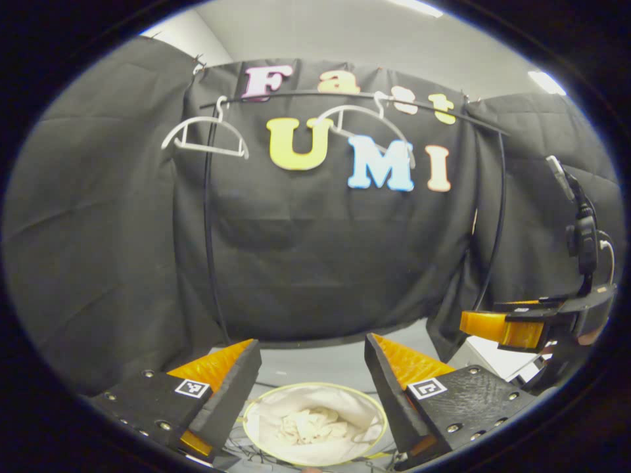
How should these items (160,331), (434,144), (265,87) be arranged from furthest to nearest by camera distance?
1. (434,144)
2. (265,87)
3. (160,331)

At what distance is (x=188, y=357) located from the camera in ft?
2.934

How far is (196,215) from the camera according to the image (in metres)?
0.994

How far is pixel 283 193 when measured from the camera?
101.9cm

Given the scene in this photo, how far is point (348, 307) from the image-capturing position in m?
1.182

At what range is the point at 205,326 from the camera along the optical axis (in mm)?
1129

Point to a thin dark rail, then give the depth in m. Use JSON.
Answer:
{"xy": [351, 95], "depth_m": 0.446}

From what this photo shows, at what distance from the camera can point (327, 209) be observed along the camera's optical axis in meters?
1.053

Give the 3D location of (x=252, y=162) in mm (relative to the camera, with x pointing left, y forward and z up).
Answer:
(319, 972, 427)

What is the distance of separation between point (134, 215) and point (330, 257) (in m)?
1.013

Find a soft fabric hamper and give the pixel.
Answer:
(259,404)

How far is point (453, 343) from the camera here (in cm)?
105.5

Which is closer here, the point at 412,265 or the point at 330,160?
the point at 330,160

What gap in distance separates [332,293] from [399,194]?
730 mm

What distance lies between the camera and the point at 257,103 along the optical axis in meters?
0.924

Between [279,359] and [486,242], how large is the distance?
1494 mm

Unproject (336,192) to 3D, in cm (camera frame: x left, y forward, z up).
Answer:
(-10.5, 104.0, 25.5)

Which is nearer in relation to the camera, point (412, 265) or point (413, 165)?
point (413, 165)

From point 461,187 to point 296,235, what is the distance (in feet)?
3.648
